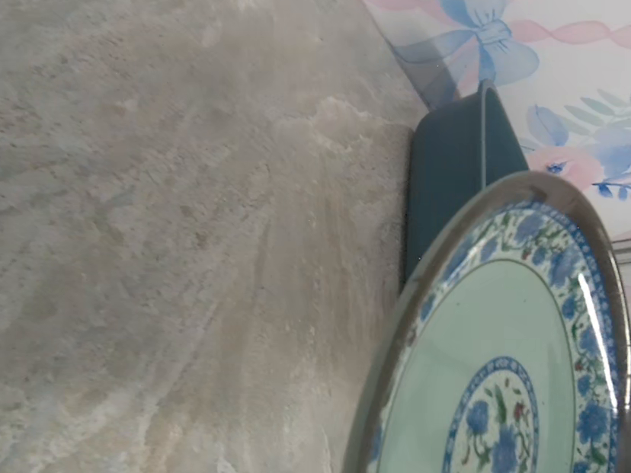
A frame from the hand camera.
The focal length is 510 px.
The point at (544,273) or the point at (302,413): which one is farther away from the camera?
point at (302,413)

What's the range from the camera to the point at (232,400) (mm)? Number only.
231

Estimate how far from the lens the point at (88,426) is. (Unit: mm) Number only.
175

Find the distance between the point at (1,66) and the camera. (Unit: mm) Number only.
172

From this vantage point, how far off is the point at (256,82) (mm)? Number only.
283

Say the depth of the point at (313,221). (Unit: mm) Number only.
310

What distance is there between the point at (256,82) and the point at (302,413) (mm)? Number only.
168

